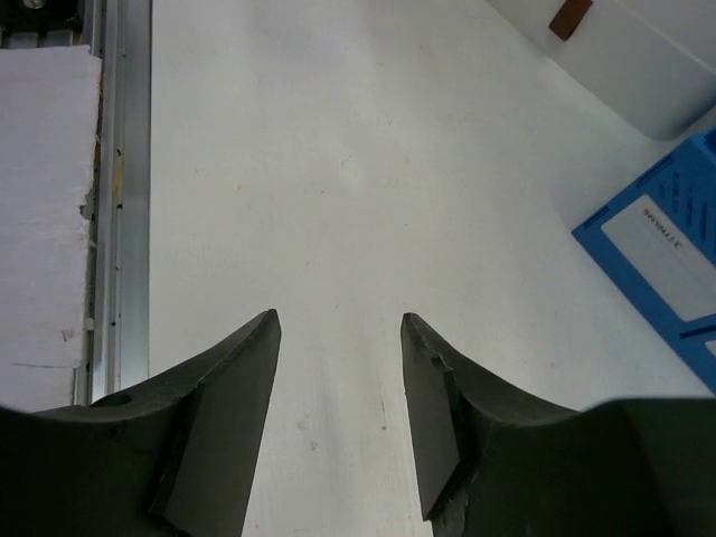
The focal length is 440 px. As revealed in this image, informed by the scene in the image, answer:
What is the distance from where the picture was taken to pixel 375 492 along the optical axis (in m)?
0.281

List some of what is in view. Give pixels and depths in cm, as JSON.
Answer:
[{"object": "rail", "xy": [118, 169], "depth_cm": 35.7}]

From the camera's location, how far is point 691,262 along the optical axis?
0.274 metres

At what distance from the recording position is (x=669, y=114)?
36.6 centimetres

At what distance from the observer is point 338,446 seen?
0.289 m

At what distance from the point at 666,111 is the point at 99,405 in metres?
0.451

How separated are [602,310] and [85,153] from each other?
1.393ft

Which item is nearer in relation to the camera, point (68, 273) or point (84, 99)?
point (68, 273)

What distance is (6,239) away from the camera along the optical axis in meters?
0.319

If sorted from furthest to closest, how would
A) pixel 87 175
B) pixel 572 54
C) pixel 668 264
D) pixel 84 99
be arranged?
pixel 572 54
pixel 84 99
pixel 87 175
pixel 668 264

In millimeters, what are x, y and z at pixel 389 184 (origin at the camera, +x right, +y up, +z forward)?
(26, 74, 358)

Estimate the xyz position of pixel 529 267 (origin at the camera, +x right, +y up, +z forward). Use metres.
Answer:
(0.134, 0.006, 0.342)

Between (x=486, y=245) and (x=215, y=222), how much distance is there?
0.212 metres

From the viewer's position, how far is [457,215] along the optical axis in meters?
0.353

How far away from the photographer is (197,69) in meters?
0.385

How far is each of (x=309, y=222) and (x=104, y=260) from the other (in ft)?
0.512

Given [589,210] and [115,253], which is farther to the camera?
[589,210]

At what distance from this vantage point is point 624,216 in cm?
30.0
